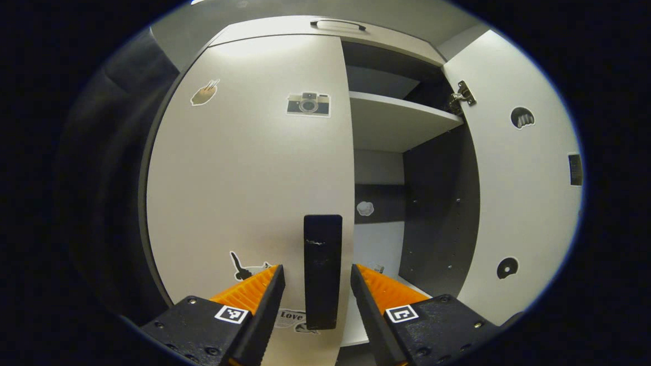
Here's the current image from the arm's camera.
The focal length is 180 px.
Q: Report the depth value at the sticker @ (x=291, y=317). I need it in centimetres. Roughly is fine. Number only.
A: 14
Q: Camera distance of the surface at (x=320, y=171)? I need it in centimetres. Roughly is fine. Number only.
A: 16
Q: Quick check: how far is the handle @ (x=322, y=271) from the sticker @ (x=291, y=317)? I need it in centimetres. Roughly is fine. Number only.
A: 10
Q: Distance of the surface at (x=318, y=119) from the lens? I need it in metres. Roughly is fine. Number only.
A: 0.17
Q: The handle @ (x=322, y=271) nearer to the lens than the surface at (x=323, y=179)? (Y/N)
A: Y.
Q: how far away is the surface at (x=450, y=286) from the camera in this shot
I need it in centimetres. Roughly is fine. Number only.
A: 23
